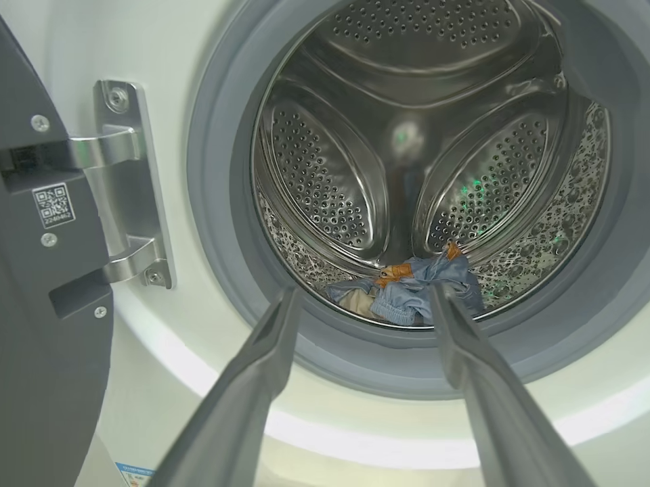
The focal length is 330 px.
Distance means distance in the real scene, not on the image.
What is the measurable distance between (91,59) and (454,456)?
405 mm

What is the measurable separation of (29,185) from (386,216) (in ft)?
1.560

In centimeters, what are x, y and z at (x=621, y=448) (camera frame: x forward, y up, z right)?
(26.5, -18.9, 27.2)

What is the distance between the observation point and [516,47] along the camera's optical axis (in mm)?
433

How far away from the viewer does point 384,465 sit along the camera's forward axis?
11.98 inches

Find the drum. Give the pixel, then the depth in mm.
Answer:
[398,102], 481 mm

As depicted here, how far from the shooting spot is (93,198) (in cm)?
18.7

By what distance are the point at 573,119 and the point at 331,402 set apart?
1.622 feet

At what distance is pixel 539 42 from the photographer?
0.423 meters

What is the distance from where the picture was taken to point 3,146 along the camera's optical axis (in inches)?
5.71

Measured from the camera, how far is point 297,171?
564 mm

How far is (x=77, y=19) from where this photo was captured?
0.174 metres

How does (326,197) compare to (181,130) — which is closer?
(181,130)

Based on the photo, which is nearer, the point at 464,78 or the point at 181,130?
the point at 181,130

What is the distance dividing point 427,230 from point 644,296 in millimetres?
372

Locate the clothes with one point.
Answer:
(409,291)

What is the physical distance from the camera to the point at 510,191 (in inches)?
21.00

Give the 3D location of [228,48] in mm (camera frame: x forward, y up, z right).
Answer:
(174, 97, -48)

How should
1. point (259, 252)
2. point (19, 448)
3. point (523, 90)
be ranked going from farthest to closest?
point (523, 90) > point (259, 252) > point (19, 448)
